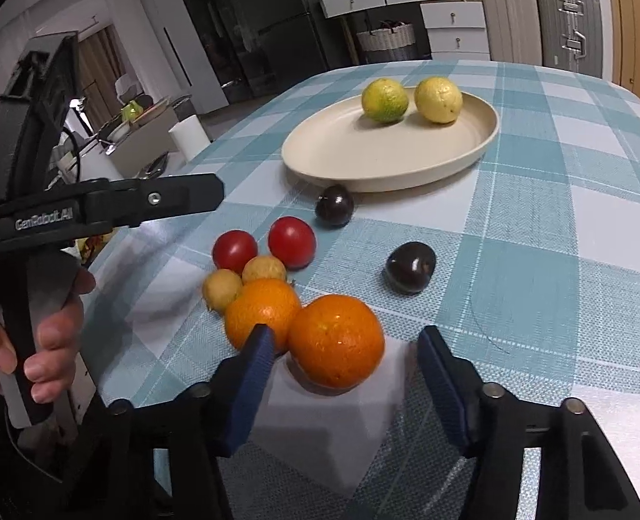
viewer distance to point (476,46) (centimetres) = 113.2
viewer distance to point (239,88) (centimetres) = 245.0
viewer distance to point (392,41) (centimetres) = 135.7
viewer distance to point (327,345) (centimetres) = 11.0
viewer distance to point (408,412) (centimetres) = 10.9
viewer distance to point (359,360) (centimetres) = 10.9
